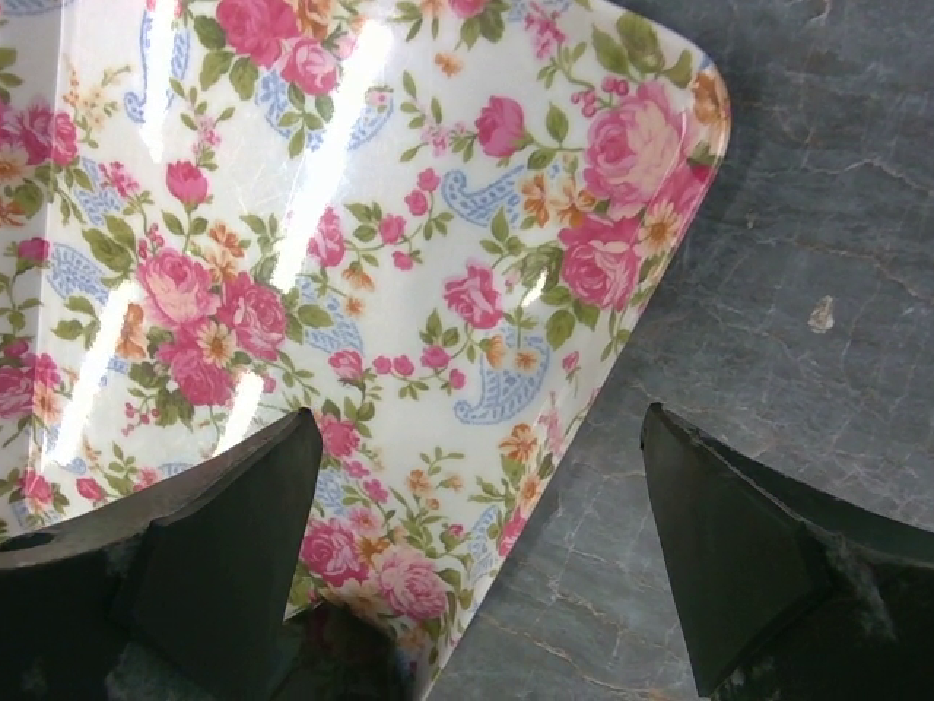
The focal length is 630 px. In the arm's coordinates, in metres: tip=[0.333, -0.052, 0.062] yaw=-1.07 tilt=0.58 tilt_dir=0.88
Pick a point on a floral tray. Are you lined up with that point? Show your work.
Floral tray: pixel (340, 203)
Going straight down, the gripper lands at: (520, 350)
Error right in the picture ~ -0.057 m
Error up in the picture ~ 0.043 m
Picture right, in the arm's axes = (cos(yaw), sin(yaw)) = (cos(-1.07), sin(-1.07)) = (0.480, -0.877)
Picture up, in the arm's axes = (-sin(yaw), cos(yaw)) = (0.877, 0.480)
Move = error right * picture right + error up * picture up = -0.057 * (0.480, -0.877) + 0.043 * (0.877, 0.480) = (0.010, 0.071) m
Goal = tip + move = (0.333, -0.052) + (0.010, 0.071) = (0.343, 0.019) m
Distance to move = sqrt(0.010**2 + 0.071**2) = 0.072 m
Lined up (within 0.02 m)? 0.072 >= 0.02, so no
